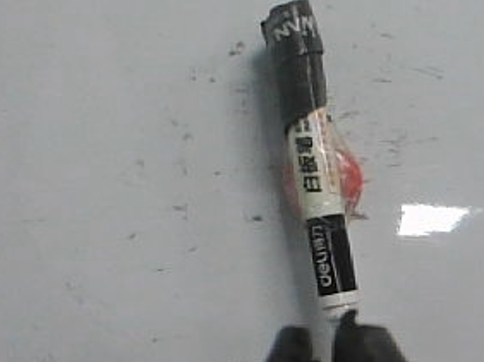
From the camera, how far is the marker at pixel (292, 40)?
about 30.0 centimeters
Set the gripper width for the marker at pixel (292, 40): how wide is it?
about 1.7 centimeters
